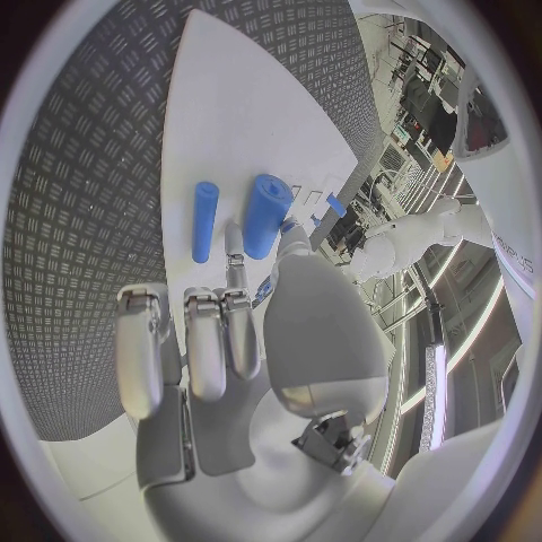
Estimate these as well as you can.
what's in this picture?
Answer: A robot hand reaches toward blue cylindrical objects on a white surface, seen through a fisheye wrist camera.
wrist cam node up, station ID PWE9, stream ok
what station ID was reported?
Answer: PWE9
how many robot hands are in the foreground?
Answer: One
How long would the thinner blue cylinder located at [204, 220] be if I held it up to a ruler?
Answer: I'd guess 1.9 inches.
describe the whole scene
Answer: A grey and white robot hand is held over a white tabletop with blue cylindrical objects and a few smaller items on it. A dark patterned metal-look floor or surface lies to the left, and a white robot arm is on the right. Behind that is a cluttered indoor workspace with bright strip lights.
